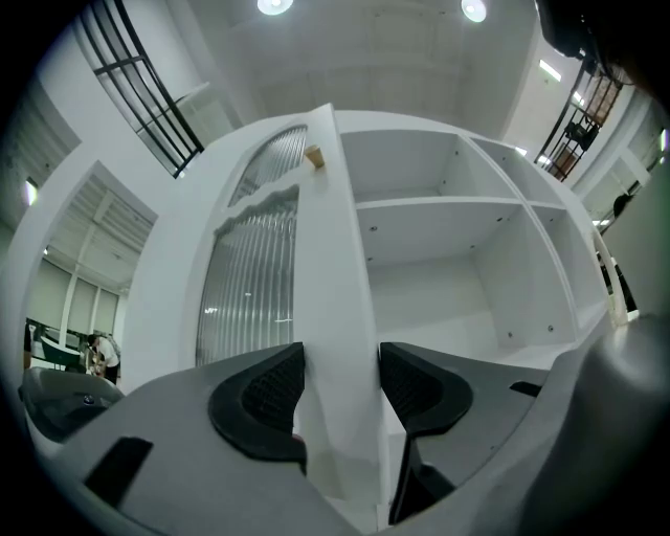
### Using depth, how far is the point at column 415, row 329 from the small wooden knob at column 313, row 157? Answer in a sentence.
A straight line from the point at column 415, row 329 to the small wooden knob at column 313, row 157 would be 41.7 cm long.

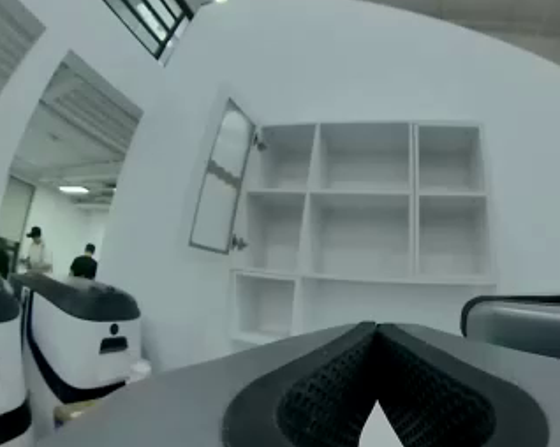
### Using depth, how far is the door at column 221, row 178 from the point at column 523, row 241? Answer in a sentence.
A straight line from the door at column 221, row 178 to the point at column 523, row 241 would be 126.7 cm long.

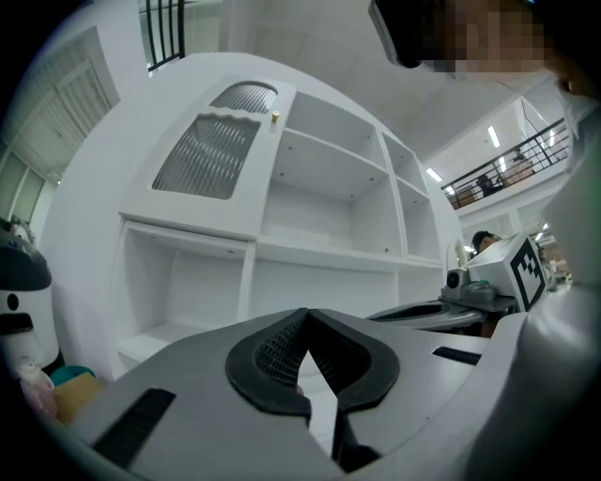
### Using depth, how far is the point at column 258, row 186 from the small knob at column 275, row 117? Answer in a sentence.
A straight line from the point at column 258, row 186 to the small knob at column 275, row 117 would be 22.1 cm long.

